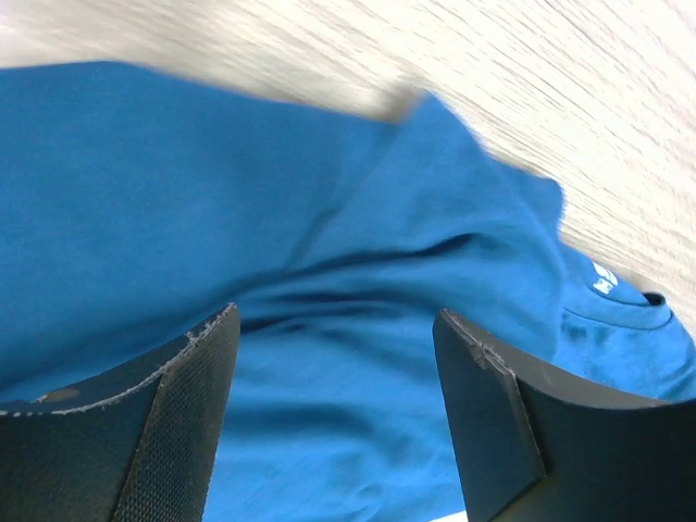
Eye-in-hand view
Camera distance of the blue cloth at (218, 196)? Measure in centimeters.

17.4 cm

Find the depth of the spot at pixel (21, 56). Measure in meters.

0.143 m

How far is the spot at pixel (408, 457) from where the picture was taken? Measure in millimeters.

245 mm

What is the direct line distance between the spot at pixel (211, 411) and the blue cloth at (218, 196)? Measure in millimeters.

92 mm

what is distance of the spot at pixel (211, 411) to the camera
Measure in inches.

4.5 in

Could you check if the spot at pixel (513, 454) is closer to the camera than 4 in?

Yes

